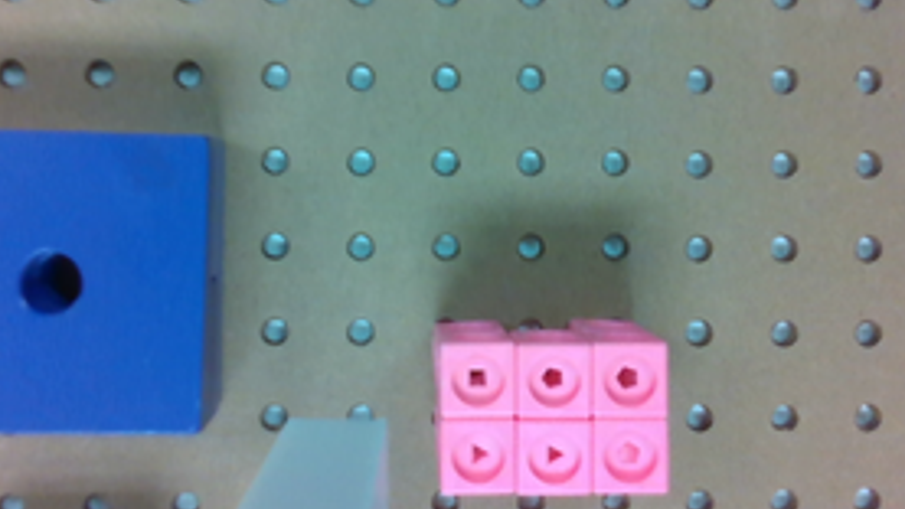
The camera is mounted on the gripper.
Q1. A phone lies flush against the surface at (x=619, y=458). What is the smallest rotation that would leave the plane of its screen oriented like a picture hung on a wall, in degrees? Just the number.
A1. 77

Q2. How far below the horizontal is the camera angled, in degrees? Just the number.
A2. 85

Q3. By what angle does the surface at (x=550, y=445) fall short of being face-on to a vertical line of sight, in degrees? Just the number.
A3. 9

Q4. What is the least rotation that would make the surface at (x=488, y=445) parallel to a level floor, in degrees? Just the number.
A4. 11

